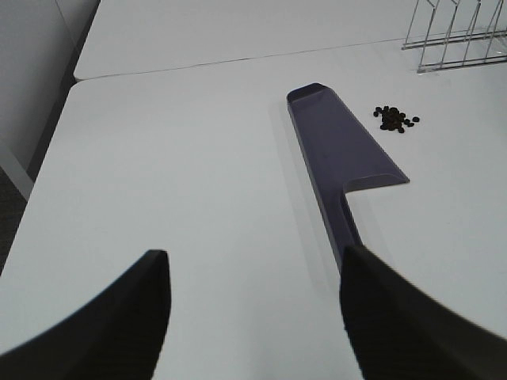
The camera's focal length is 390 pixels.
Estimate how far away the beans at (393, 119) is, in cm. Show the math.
Actual span ≈ 5.7 cm
Endpoints: (373, 116), (414, 123)
Apparent span = √((414 - 373)² + (123 - 116)²) = 42 px
Distance from the camera = focal length · actual span / apparent span = 390 · 5.7 / 42 = 52.9 cm
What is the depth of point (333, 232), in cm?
43.7
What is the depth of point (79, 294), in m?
0.412
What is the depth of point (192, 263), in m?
0.424
